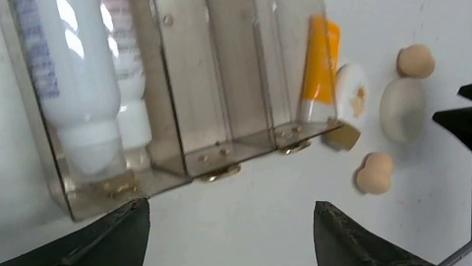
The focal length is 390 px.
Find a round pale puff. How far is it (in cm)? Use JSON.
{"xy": [402, 102], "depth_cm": 51.2}
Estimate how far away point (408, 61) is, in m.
0.49
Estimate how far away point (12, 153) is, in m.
0.25
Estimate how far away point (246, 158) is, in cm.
29.5
